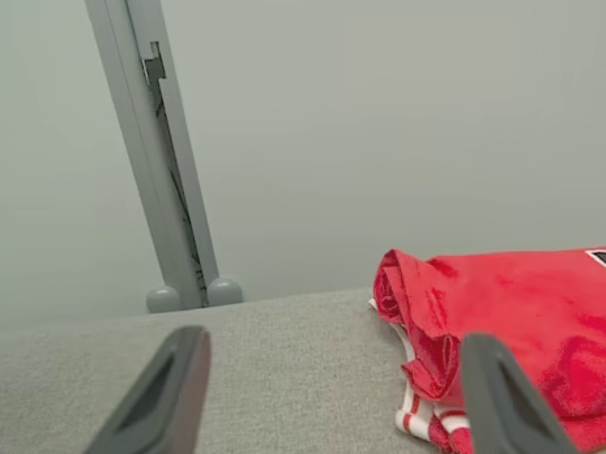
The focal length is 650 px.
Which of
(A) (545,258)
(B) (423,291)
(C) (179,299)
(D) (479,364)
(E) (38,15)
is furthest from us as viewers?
(C) (179,299)

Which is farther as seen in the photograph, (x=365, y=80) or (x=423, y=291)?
(x=365, y=80)

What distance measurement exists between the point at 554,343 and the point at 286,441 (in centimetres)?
13.1

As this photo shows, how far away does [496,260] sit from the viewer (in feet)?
1.217

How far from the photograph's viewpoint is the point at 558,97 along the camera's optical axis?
64.4cm

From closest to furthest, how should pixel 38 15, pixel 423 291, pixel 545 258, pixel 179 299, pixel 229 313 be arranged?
pixel 423 291 < pixel 545 258 < pixel 229 313 < pixel 38 15 < pixel 179 299

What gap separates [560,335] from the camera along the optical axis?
0.283 m

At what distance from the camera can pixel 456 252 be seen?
711 mm

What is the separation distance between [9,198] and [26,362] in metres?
0.341

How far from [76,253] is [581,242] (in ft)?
1.849

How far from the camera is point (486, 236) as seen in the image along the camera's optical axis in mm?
705

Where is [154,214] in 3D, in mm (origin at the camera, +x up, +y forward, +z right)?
(12, 704, -159)

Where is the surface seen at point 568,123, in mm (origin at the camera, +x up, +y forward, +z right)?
(106, 652, 271)

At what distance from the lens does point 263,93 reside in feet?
2.134

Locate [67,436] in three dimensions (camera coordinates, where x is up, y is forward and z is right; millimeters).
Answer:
(-104, 312, -118)

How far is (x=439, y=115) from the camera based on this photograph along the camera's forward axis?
654mm

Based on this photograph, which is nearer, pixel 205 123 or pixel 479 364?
pixel 479 364

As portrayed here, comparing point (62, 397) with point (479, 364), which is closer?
point (479, 364)

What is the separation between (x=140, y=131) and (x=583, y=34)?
0.443 metres

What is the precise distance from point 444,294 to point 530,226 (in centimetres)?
40.5

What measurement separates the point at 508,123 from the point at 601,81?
9.7 cm

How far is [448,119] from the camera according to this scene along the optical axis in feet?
2.147

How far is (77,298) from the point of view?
0.738m
